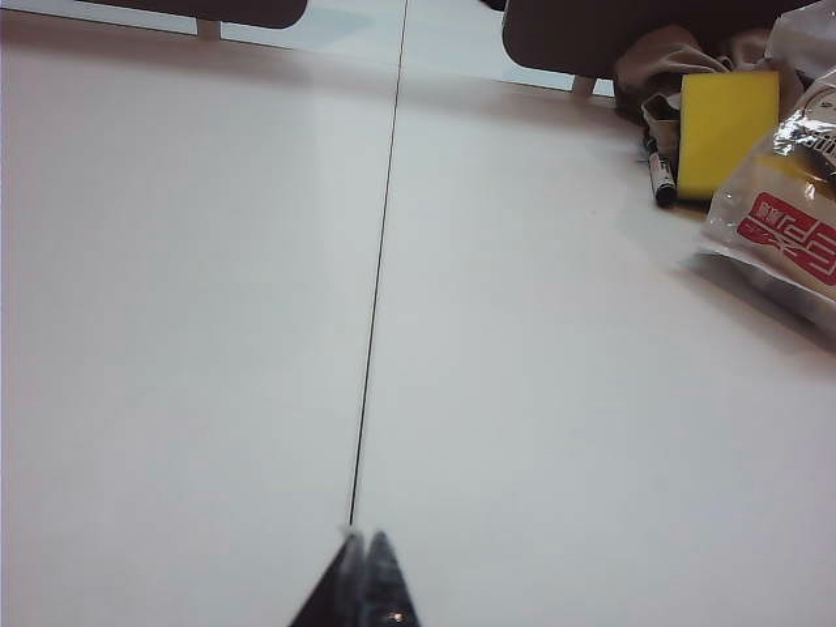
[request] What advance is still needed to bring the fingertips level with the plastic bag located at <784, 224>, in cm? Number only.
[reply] 27.2
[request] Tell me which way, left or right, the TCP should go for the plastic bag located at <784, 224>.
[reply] right
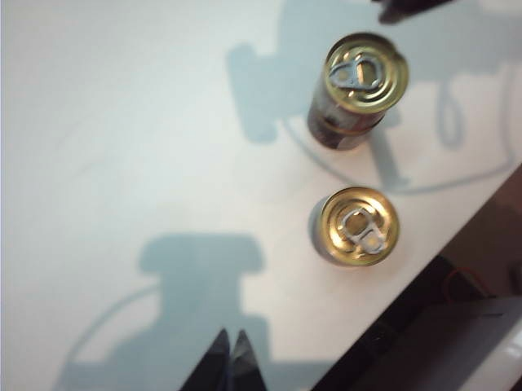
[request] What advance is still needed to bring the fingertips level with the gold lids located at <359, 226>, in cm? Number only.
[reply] 14.6
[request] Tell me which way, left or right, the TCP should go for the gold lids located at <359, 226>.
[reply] right
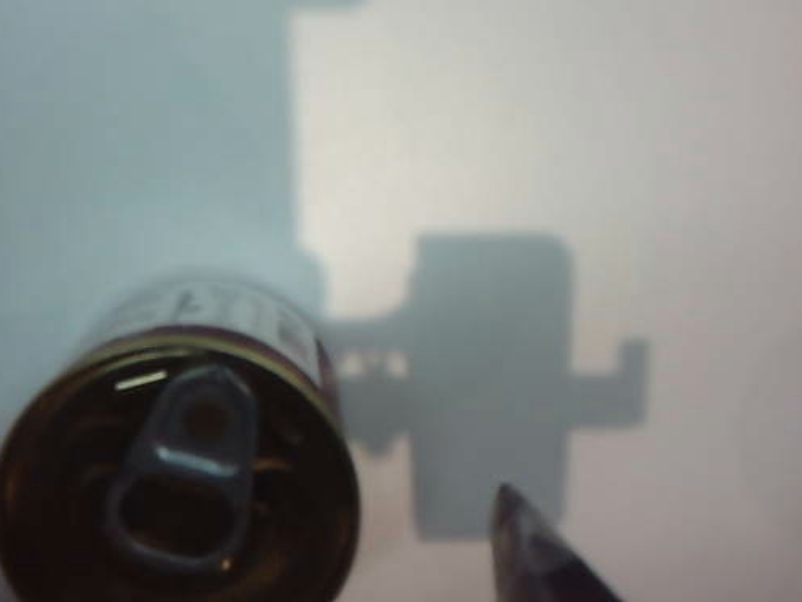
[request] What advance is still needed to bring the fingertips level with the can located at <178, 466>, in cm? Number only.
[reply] 0.7
